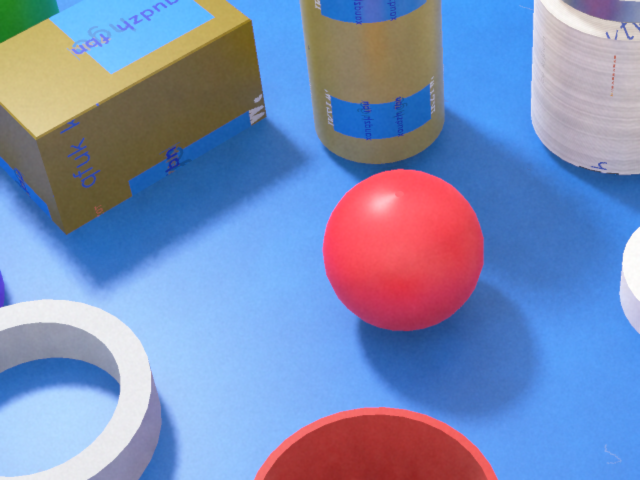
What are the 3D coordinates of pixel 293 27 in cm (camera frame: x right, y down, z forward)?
(-1.4, -11.1, 75.2)

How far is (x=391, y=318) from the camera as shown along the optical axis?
0.575 m

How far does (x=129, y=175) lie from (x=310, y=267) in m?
0.099

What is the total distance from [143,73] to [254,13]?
0.137 m

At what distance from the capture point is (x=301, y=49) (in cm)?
73.9

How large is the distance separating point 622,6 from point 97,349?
0.258 metres

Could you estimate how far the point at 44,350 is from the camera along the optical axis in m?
0.611

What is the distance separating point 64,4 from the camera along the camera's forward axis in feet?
2.566

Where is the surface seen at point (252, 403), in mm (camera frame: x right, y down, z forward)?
(-28, 67, 589)

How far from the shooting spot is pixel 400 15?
0.608 metres

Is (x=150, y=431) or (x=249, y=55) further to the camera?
(x=249, y=55)

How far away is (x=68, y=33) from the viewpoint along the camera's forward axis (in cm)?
66.5

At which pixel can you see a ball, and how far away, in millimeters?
(403, 250), 561 millimeters

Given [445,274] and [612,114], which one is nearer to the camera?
[445,274]

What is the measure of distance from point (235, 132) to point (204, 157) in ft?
0.066

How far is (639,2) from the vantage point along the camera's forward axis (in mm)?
582

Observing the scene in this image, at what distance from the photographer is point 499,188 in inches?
25.97

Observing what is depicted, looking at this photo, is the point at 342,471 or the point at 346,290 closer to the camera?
the point at 342,471
